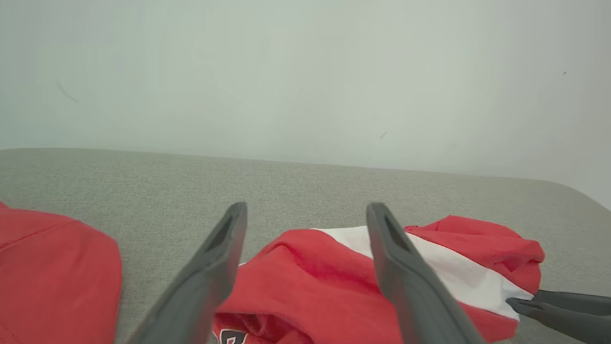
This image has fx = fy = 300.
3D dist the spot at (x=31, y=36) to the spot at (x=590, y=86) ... 1.08 metres
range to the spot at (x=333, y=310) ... 0.18 metres
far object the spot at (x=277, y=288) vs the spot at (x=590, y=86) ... the spot at (x=590, y=86)
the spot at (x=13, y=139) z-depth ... 0.49 metres
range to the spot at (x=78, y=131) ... 0.50 metres
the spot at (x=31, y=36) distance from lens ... 0.43 metres
